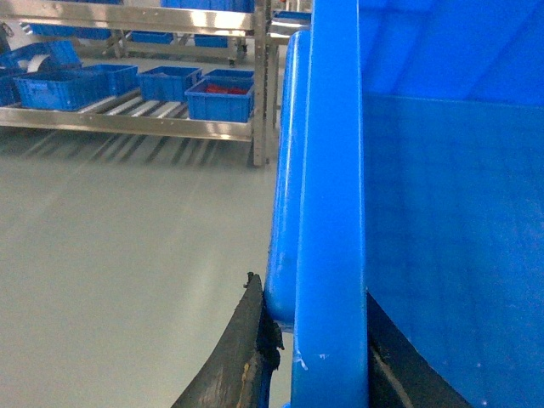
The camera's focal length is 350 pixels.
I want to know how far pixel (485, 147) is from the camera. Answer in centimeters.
I'd estimate 28 cm.
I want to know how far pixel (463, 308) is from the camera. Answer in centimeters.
I'd estimate 23 cm.
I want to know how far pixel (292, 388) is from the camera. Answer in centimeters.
I'd estimate 6 cm.
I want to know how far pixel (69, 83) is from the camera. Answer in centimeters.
I'd estimate 174 cm.
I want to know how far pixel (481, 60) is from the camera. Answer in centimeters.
I'd estimate 25 cm.
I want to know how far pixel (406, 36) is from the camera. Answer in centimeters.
I'd estimate 23 cm.
